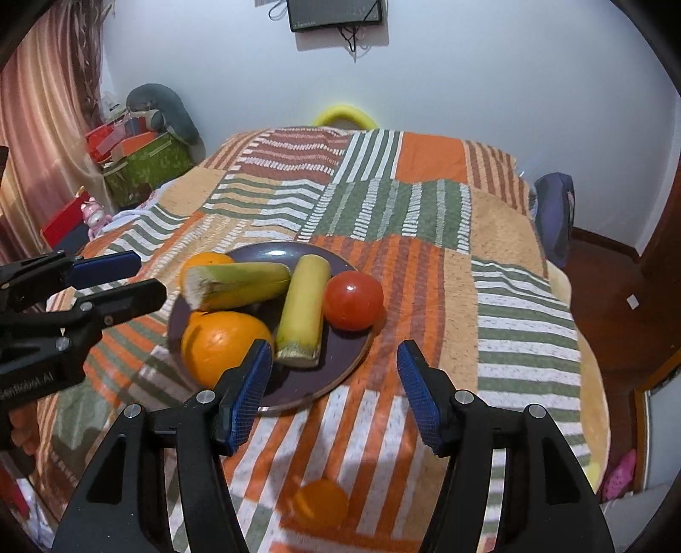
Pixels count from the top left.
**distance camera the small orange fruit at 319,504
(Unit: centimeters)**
The small orange fruit at 319,504 lies at roughly 11.6 centimeters from the camera.

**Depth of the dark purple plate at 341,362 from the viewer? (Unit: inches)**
In this image, the depth of the dark purple plate at 341,362 is roughly 7.6 inches.

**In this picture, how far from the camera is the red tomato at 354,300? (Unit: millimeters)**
Seen from the camera, the red tomato at 354,300 lies at a depth of 196 millimeters.

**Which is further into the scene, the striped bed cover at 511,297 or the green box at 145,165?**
From the camera's viewpoint, the farther of the striped bed cover at 511,297 and the green box at 145,165 is the green box.

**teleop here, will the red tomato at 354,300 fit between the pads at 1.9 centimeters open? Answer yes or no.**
No.

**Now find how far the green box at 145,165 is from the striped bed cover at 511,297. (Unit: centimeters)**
The actual distance between the striped bed cover at 511,297 and the green box at 145,165 is close to 161.4 centimeters.

